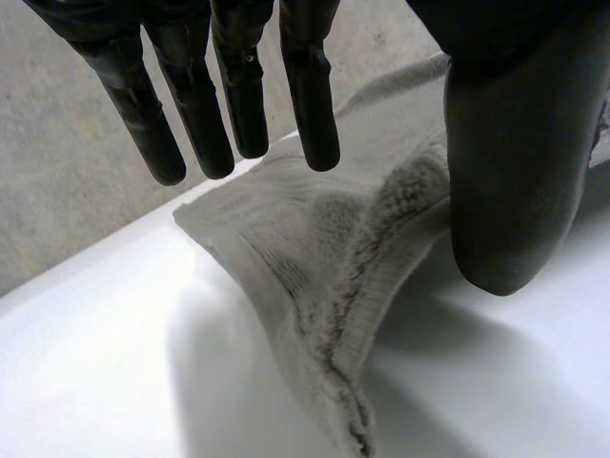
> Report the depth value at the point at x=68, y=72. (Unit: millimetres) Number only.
503
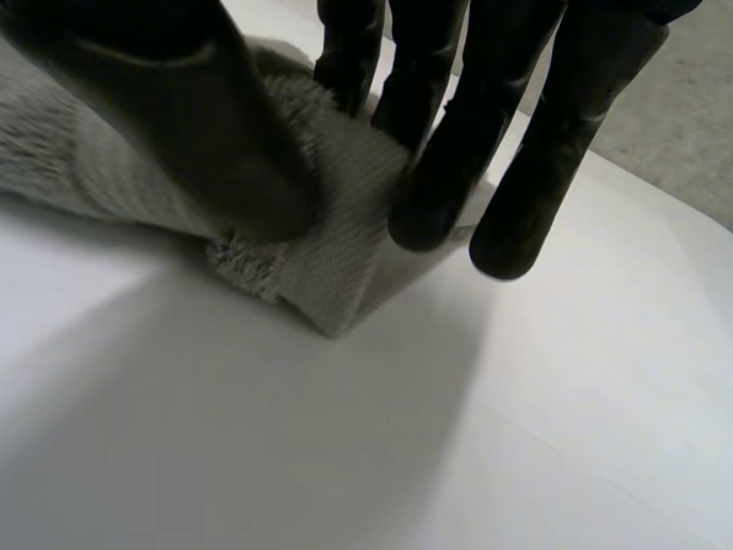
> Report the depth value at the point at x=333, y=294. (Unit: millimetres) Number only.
134
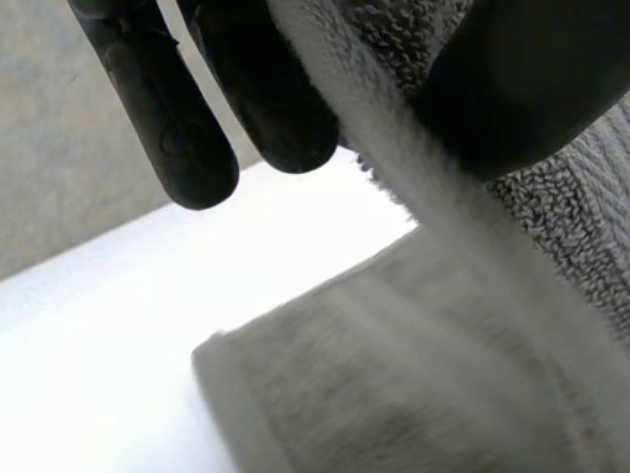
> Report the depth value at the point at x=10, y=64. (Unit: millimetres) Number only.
541
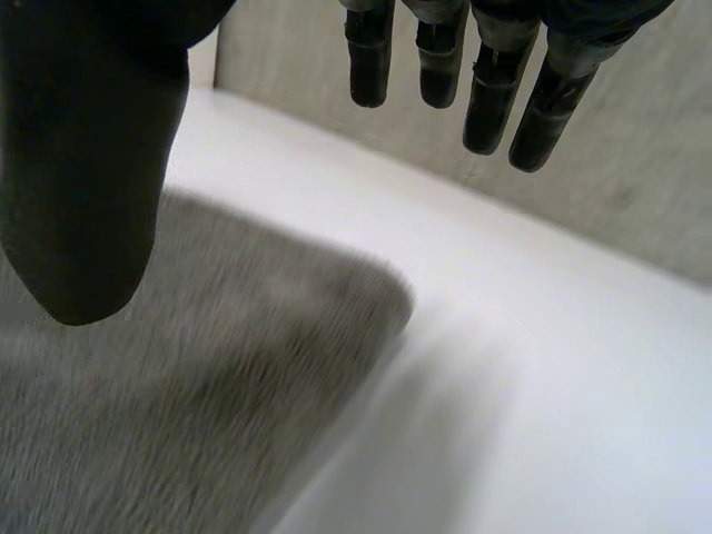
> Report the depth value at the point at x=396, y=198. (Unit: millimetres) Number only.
546
